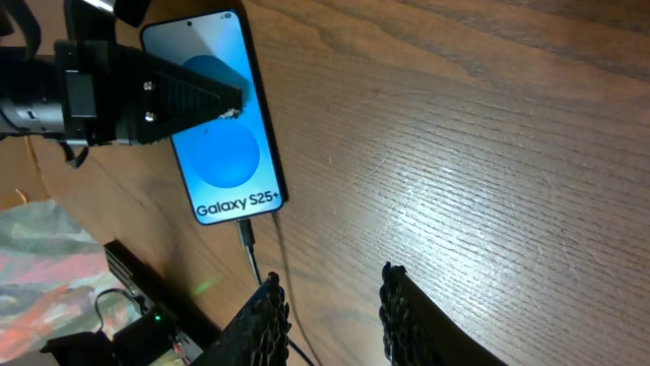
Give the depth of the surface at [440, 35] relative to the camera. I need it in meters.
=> The surface at [440, 35] sits about 0.170 m away.
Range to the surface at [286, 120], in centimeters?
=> The surface at [286, 120] sits about 25.0 cm away.
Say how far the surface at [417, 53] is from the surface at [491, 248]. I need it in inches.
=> It's about 4.6 in.
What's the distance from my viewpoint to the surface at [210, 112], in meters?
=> Roughly 0.236 m from the viewpoint.
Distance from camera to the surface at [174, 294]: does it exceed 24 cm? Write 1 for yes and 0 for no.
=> 1
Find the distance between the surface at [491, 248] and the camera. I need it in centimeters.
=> Roughly 18.8 cm.
